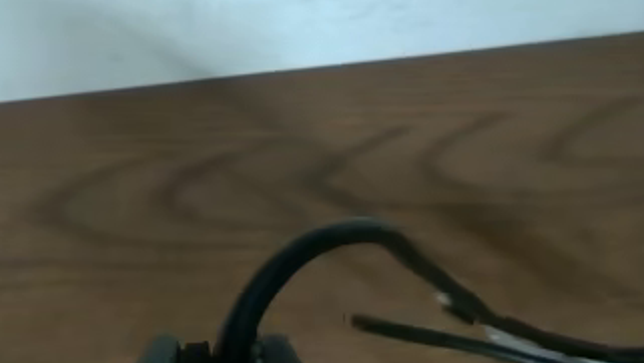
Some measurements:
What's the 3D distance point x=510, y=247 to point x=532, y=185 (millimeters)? 58 mm.
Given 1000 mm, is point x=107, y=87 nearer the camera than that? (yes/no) Yes.
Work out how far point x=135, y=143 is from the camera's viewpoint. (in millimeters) 488 mm.
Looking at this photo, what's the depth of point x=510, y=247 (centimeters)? 50.3 cm.
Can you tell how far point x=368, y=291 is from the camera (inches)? 18.5 in.
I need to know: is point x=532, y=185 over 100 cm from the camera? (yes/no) No.
